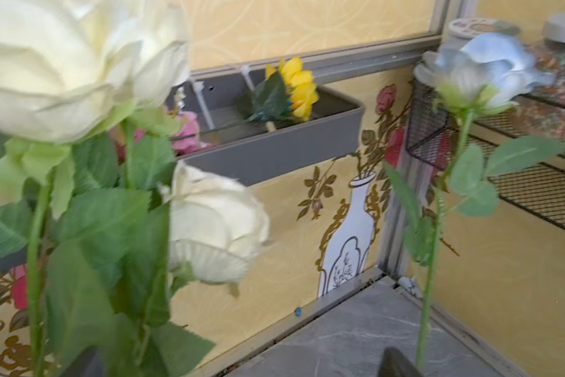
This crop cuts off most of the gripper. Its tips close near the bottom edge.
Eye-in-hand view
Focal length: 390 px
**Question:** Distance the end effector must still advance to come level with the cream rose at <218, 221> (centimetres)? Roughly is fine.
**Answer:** 10 centimetres

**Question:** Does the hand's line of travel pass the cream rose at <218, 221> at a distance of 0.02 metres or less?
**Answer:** no

